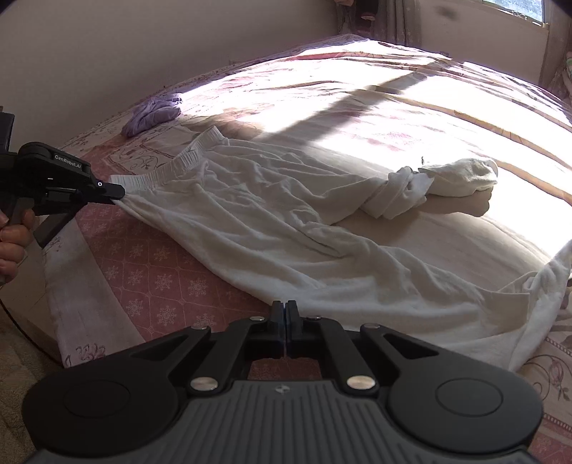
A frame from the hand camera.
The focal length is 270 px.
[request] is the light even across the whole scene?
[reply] no, bright sunlight falls across the far side while the nearer parts are in softer shade.
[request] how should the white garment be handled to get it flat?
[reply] untwist it, then spread it gently
[request] checking depth order, point (176, 349) or the twisted knot located at (411, 193) nearer the camera?
[reply] point (176, 349)
[request] How far does the camera sit from the bed located at (142, 264)? No need to be exact.
[reply] roughly 24cm
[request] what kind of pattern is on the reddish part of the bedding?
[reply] it has a pale floral or star-like pattern repeated across it.
